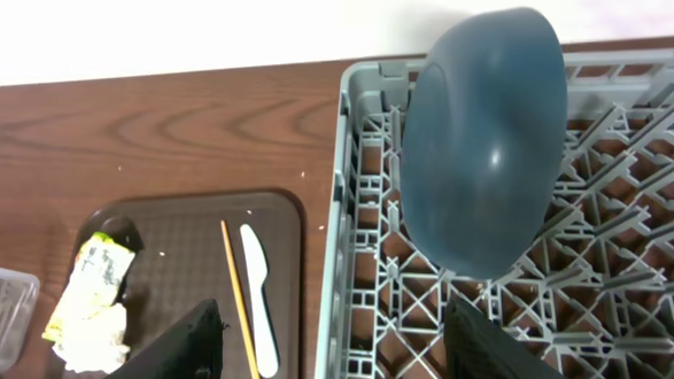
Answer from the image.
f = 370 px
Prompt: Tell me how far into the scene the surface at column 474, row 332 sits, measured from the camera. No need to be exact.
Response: 8cm

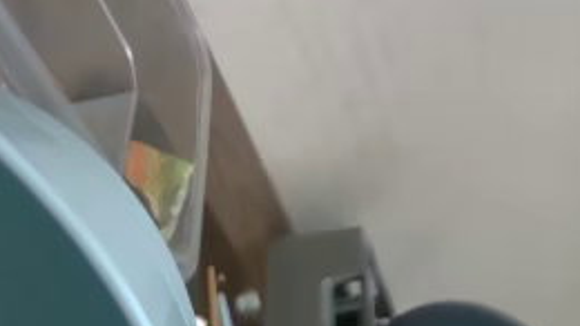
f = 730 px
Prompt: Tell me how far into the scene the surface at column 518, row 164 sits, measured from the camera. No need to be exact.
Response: 84cm

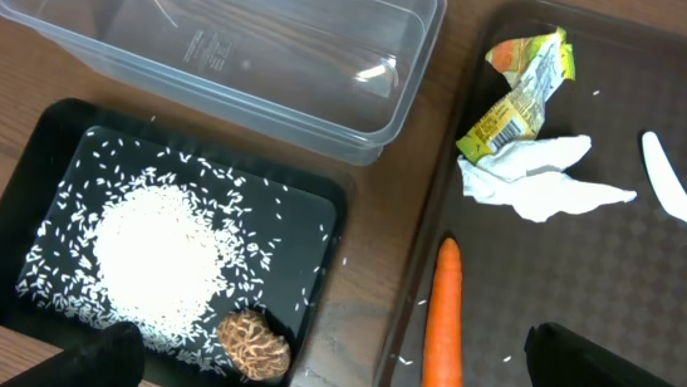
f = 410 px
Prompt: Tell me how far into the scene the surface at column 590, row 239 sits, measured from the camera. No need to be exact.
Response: 34cm

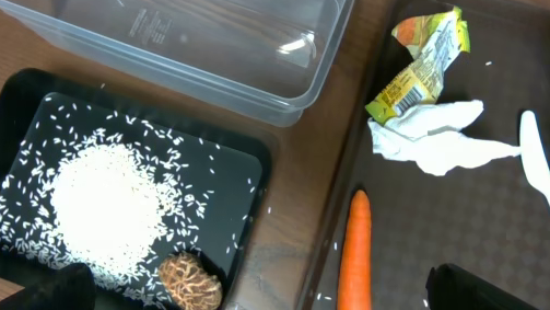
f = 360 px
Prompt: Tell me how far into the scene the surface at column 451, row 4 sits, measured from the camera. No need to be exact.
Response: 39cm

